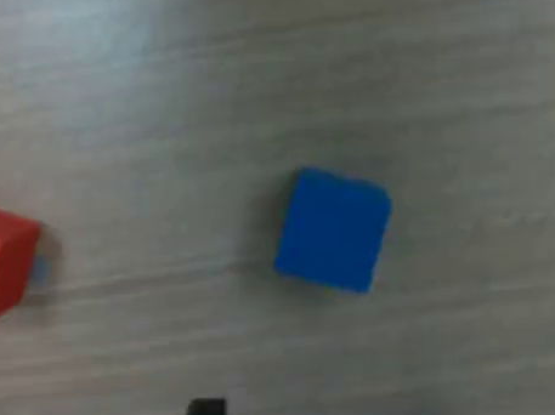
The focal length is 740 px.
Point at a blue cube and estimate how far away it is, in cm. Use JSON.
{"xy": [338, 215], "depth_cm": 18.7}
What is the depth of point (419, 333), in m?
0.217
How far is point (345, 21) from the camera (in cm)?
20.7
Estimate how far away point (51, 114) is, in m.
0.217
